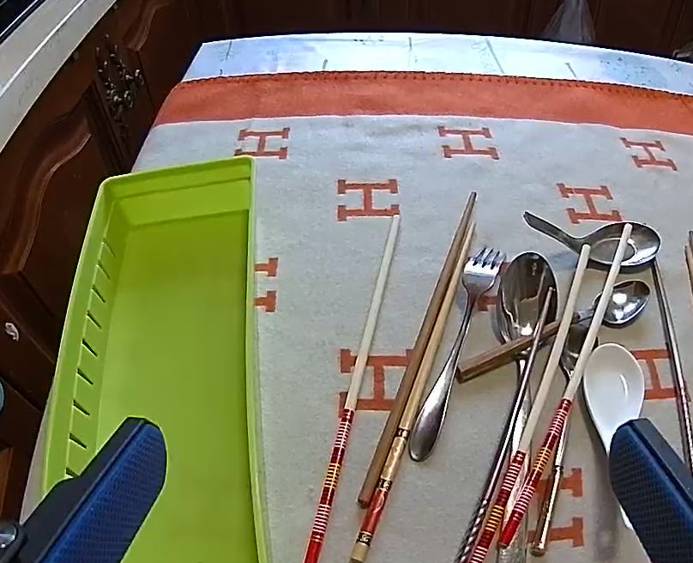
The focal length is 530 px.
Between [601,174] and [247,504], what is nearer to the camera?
[247,504]

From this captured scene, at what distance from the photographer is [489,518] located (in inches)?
9.51

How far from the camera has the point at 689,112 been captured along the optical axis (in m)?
0.459

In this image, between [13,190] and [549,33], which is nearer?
[13,190]

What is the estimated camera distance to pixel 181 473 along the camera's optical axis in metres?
0.270

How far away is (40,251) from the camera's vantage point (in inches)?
18.68

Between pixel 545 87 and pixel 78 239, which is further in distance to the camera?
pixel 78 239

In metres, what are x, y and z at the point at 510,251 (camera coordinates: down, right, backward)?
(-0.021, 0.114, -0.355)

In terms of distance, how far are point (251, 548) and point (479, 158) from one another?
0.334 metres

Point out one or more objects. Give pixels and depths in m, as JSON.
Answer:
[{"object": "lime green utensil tray", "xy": [179, 346], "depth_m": 0.319}, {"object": "metal fork", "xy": [458, 346], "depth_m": 0.308}, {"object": "white ceramic spoon", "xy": [614, 389], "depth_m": 0.281}]

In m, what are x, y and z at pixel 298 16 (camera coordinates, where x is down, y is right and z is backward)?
(-0.518, -0.101, -0.941)

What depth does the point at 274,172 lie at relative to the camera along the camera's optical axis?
414mm

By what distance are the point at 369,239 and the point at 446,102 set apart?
0.603ft

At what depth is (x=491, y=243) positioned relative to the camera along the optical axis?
361mm

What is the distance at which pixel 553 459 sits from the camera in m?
0.262

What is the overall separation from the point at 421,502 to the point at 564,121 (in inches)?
14.34

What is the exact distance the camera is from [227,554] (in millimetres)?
242

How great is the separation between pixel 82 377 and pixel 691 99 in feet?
2.072
